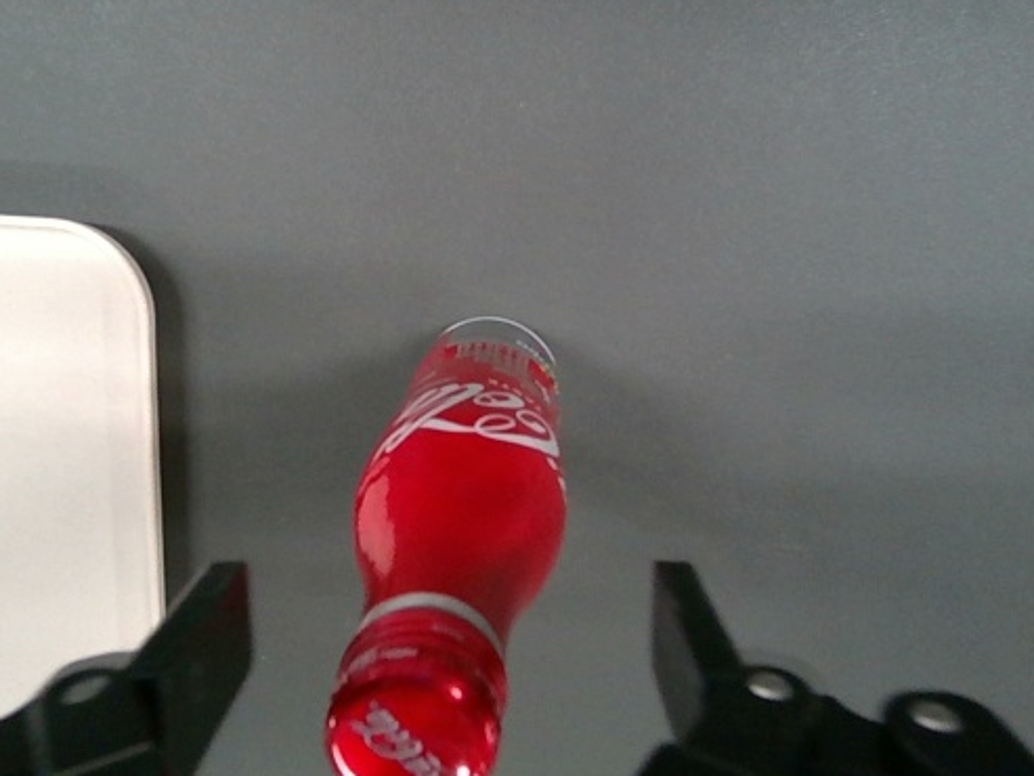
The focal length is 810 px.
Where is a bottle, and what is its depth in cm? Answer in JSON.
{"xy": [462, 496], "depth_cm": 16.4}
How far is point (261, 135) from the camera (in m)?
0.280
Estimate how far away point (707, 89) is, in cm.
27.4
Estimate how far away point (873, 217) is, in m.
0.282
